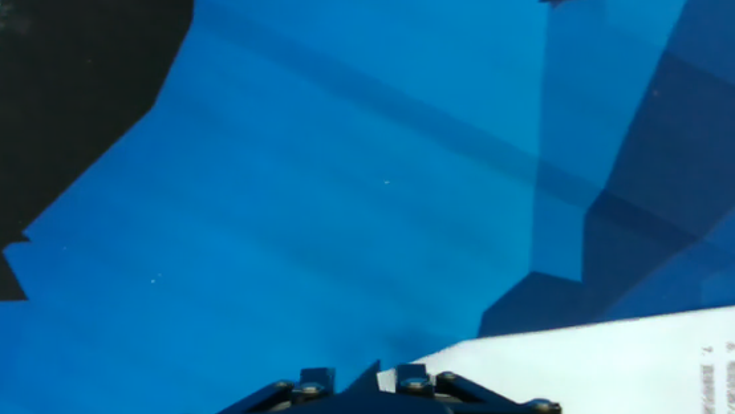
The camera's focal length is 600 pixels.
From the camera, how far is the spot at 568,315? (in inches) 11.2
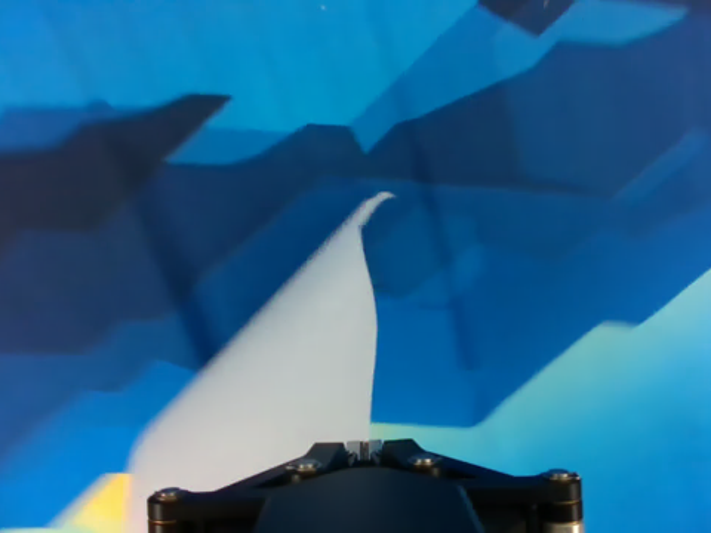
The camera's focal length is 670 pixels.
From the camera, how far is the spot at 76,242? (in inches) 19.9
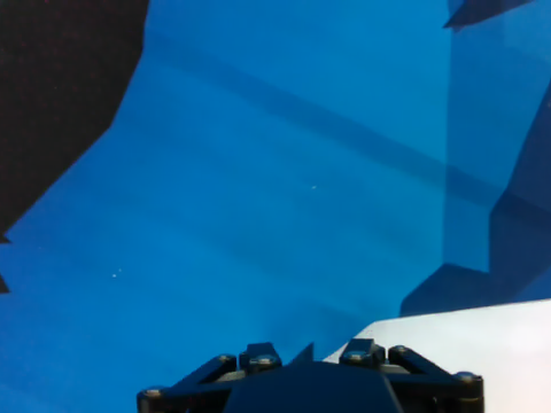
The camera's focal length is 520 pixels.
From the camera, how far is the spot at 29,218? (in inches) 11.8
